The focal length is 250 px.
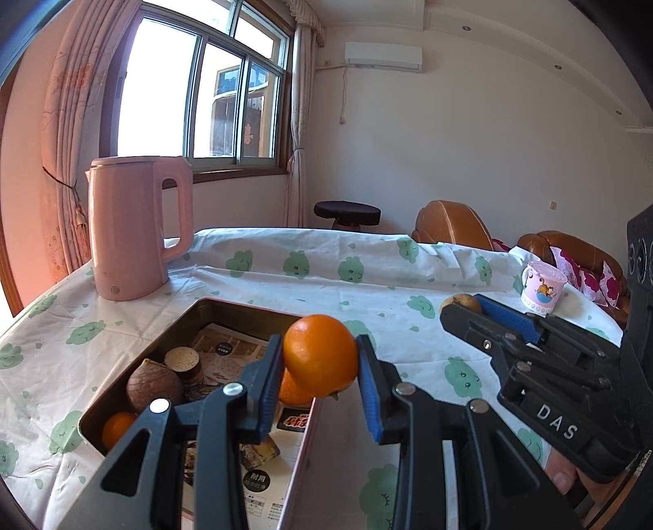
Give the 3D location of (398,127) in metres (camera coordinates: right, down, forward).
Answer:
(0.782, -1.496, 2.050)

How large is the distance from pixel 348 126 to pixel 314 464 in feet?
8.73

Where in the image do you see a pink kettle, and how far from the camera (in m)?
[137, 226], 0.286 m

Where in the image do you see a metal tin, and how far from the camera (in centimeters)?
(241, 312), 25.2 centimeters

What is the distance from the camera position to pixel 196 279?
37.1 centimetres

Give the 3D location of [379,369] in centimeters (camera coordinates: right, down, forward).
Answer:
(2.3, 3.5, 8.9)

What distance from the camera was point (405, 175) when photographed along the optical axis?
2.23 metres

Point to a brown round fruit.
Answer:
(153, 385)

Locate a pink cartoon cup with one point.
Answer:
(543, 288)

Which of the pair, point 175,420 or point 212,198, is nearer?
point 175,420

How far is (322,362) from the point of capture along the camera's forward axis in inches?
3.85

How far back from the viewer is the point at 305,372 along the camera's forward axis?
98 mm

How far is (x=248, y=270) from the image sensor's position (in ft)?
1.32

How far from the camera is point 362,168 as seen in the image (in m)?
2.32

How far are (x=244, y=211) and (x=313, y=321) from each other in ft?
6.00

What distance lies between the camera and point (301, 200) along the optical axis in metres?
2.33

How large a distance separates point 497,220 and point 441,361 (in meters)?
2.61

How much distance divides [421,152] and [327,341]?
2.56m

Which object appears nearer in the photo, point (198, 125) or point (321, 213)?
point (198, 125)

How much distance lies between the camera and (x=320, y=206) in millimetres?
2105

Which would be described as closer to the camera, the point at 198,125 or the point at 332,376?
the point at 332,376

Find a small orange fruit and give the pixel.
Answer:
[116, 428]
